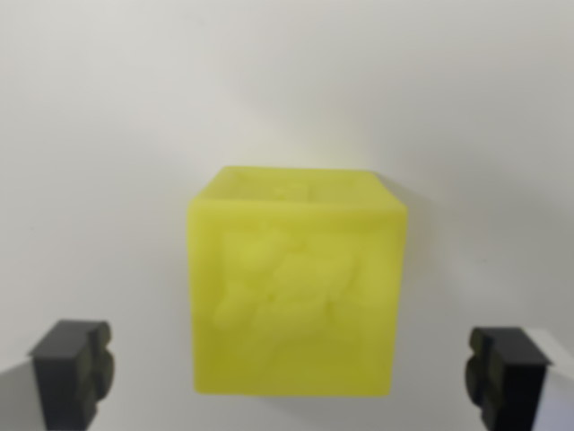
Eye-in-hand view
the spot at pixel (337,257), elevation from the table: 47 mm
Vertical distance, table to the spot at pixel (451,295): 0 mm
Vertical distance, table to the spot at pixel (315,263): 48 mm
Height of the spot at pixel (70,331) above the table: 65 mm
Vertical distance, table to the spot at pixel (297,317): 48 mm
